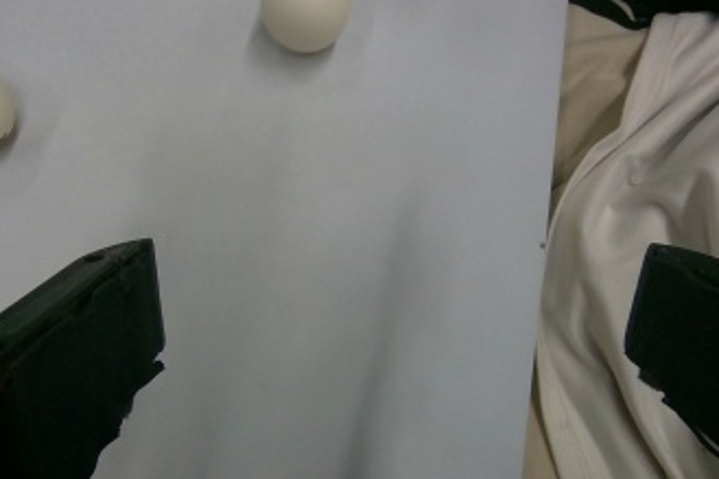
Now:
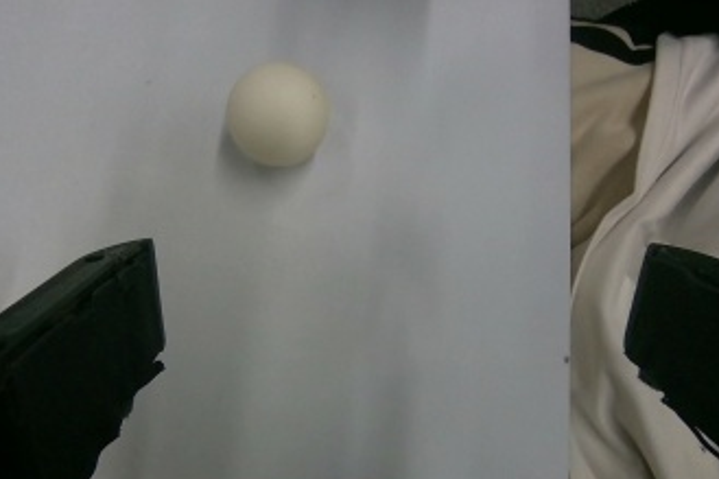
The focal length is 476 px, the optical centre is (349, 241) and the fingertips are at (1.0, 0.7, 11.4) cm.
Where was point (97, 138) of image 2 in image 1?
[143, 18]
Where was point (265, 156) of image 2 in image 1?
[289, 39]
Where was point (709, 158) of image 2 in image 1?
[694, 106]
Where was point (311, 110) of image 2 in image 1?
out of view
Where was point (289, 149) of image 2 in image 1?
[311, 35]
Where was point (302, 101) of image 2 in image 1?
out of view
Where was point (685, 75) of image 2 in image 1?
[676, 40]
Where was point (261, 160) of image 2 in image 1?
[285, 44]
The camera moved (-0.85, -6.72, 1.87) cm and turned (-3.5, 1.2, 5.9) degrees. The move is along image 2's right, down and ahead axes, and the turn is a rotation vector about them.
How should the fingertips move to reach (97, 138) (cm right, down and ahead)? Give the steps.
Same point in image 1: (143, 18)
Lens distortion: small
With the camera's turn undone = (143, 18) rotated by (3.5, -1.2, -5.9) degrees = (100, 3)
Parallax in y = 3 - 138 = -135 px
Pixels from centre = 3 - 241 = -238 px
Depth = (focal length * move down - pixels from centre * move ahead) / parallax = (476 * (-6.72) - (-238) * 1.87) / (-135) = (-3198.72 - (-445.06)) / (-135) = -2753.66 / (-135) = 20.4 cm
Right of the camera = (x - centre x) * depth / focal length = (97 - 349) * 20.4 / 476 = -10.8 cm
Down from the camera = (y - centre y) * depth / focal length = (138 - 241) * 20.4 / 476 = -4.4 cm
From the fingertips = (right, down, depth) - fingertips = (-10.8, -4.4, 20.4) - (1.0, 0.7, 11.4) = (-11.8, -5.1, 9.0) cm
Between the fingers? no
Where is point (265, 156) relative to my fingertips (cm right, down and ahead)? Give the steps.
Same point in image 1: (289, 39)
Lens distortion: small
With the camera's turn undone = (289, 39) rotated by (3.5, -1.2, -5.9) degrees = (254, 11)
Parallax in y = 11 - 156 = -145 px
Pixels from centre = 11 - 241 = -230 px
Depth = (focal length * move down - pixels from centre * move ahead) / parallax = (476 * (-6.72) - (-230) * 1.87) / (-145) = (-3198.72 - (-430.1)) / (-145) = -2768.62 / (-145) = 19.1 cm
Right of the camera = (x - centre x) * depth / focal length = (265 - 349) * 19.1 / 476 = -3.4 cm
Down from the camera = (y - centre y) * depth / focal length = (156 - 241) * 19.1 / 476 = -3.4 cm
From the fingertips = (right, down, depth) - fingertips = (-3.4, -3.4, 19.1) - (1.0, 0.7, 11.4) = (-4.4, -4.1, 7.7) cm
Between the fingers? no
